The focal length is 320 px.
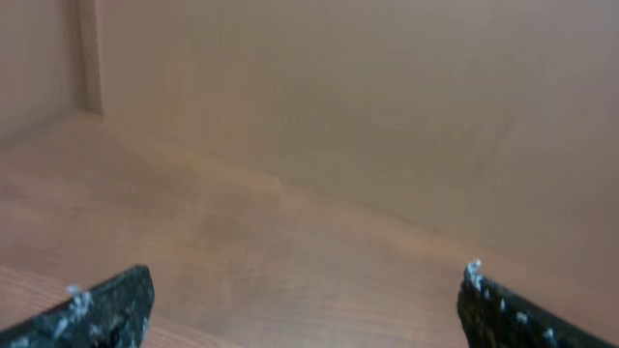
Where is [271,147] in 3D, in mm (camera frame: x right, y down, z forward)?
(-87, -60, 691)

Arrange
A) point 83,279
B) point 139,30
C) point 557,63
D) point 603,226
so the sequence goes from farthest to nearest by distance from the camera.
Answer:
point 603,226, point 139,30, point 557,63, point 83,279

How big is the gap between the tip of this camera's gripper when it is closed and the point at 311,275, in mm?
475

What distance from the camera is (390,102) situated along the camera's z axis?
59.4cm

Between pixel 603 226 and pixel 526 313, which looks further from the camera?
pixel 603 226

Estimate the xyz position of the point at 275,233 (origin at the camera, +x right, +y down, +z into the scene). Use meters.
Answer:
(-0.068, 0.112, 0.599)

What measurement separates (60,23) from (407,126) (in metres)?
0.717

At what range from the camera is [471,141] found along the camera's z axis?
60.6cm

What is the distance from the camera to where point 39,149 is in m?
0.598

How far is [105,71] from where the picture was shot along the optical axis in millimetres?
668

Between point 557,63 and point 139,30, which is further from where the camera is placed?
point 139,30

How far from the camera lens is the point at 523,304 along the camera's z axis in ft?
0.232

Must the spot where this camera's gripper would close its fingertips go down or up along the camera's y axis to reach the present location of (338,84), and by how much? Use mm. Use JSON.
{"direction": "up", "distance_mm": 204}

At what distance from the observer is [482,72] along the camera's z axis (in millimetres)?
538

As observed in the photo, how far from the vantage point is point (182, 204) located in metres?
0.592

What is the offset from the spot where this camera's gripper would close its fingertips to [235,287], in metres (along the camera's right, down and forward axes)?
(-0.116, 0.142, 0.393)

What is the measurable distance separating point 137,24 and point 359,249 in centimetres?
61.7

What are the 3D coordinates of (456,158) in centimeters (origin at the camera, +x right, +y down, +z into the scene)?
(29.2, -3.3, 62.9)

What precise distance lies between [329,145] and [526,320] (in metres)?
0.605

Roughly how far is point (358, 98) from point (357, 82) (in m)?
0.030

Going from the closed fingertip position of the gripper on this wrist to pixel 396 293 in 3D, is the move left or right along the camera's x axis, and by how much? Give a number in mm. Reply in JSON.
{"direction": "right", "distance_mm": 155}

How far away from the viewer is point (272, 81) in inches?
24.19

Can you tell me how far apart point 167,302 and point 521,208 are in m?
0.696

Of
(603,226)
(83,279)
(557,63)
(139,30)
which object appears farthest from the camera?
(603,226)

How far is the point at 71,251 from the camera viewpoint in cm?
46.0

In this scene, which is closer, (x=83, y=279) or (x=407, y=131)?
(x=83, y=279)

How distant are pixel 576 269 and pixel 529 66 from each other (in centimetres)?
51.2
